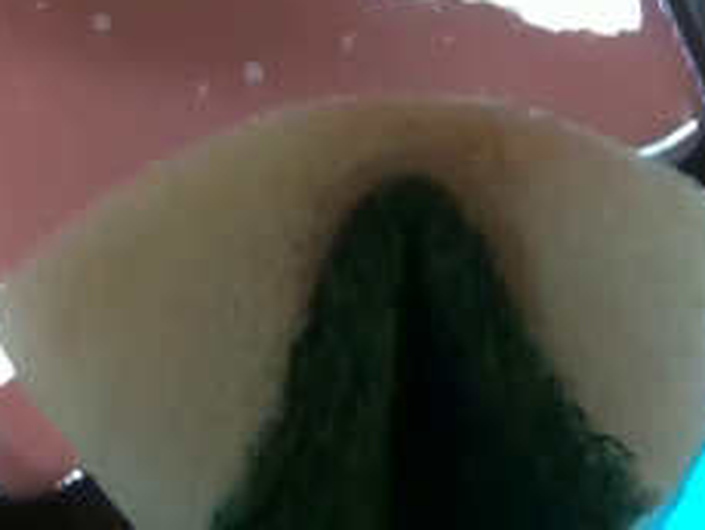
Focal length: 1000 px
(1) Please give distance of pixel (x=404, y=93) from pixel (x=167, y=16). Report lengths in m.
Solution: 0.068m
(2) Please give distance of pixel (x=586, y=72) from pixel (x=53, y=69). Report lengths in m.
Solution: 0.146m
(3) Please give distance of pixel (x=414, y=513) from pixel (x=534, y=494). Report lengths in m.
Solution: 0.008m
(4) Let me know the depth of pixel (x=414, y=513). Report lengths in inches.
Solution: 2.7in
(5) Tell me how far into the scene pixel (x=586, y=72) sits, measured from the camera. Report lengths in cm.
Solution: 27.6cm
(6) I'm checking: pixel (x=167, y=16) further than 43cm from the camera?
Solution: no
